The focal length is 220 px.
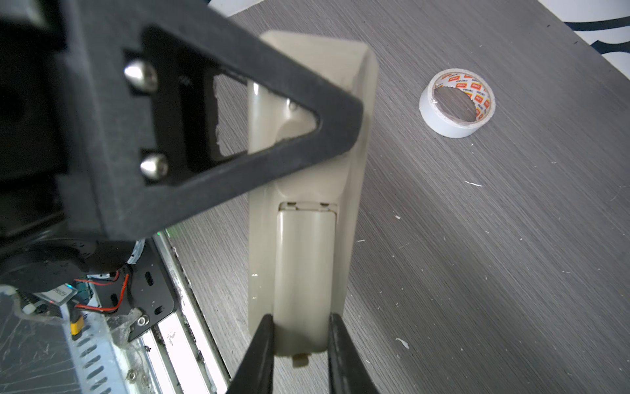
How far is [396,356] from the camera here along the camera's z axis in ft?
0.804

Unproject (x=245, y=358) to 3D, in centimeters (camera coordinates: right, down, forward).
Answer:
(-1.7, 4.6, 6.8)

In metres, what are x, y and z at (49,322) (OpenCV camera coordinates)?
(-0.280, 0.128, 0.246)

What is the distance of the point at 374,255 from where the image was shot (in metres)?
0.273

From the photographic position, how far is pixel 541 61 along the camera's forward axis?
1.168ft

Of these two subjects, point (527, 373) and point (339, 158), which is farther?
point (527, 373)

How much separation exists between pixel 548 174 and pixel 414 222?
0.670 feet

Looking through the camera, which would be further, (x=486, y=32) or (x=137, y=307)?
(x=486, y=32)

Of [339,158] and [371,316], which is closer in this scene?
[339,158]

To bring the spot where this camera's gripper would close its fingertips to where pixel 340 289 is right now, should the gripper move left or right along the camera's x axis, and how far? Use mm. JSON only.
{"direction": "right", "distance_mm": 19}

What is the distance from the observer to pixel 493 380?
24.0cm

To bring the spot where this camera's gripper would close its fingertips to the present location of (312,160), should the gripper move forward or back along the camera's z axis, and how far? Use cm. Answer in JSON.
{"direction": "back", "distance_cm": 1.8}

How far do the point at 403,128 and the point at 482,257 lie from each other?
0.187 m

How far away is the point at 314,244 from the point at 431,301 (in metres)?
0.248

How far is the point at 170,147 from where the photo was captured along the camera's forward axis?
0.222 feet

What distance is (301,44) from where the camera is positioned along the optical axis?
0.244 ft

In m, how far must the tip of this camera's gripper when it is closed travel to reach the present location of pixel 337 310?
0.021

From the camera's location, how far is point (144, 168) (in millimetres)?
61

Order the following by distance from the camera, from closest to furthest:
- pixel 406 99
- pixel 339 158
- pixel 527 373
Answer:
1. pixel 339 158
2. pixel 527 373
3. pixel 406 99

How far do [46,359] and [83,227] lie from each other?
0.315 m

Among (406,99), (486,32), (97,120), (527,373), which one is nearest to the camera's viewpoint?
(97,120)

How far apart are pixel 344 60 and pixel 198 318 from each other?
28.2 centimetres

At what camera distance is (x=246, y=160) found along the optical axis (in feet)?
0.232

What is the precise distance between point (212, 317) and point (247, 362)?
8.72 inches

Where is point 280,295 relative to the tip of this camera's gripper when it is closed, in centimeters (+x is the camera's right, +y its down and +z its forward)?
(-0.7, -1.5, -0.6)

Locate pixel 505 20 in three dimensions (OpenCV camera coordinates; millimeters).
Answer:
(350, -285, 377)

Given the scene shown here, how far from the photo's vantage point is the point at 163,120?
2.51 inches
